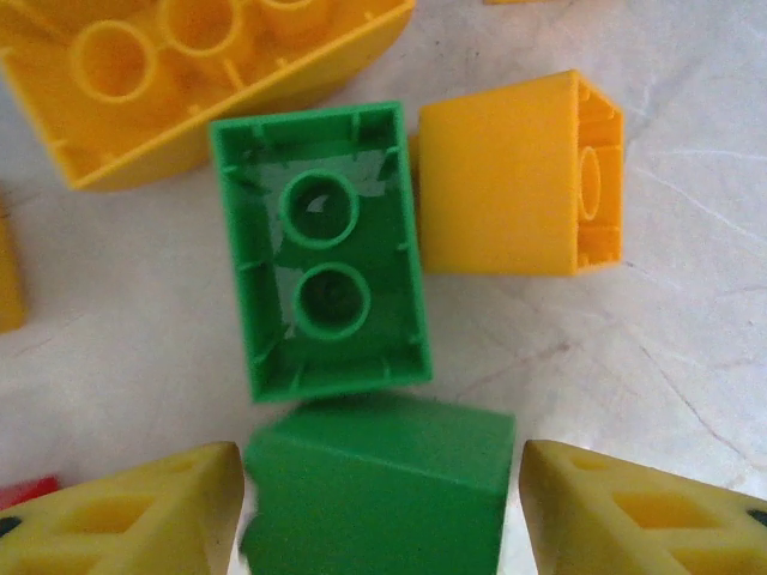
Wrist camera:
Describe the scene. Several plastic toy bricks, mostly green and yellow-orange, lie on a pale, scuffed surface. Two yellow gripper fingers reach in from the bottom corners, with a green block between them. A bit of something red shows at the lower left edge.
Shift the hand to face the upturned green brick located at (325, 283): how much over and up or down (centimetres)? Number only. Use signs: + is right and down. [-1.0, -3.5]
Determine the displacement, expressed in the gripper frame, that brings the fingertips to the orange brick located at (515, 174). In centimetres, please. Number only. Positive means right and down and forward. [2.2, -5.5, 1.0]
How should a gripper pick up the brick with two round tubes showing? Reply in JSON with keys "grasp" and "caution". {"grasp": "close the fingers on two opposite outer walls", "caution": "avoid bumping the neighbouring bricks"}
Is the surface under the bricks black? No, it is a pale greyish white.
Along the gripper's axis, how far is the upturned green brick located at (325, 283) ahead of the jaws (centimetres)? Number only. 1.1
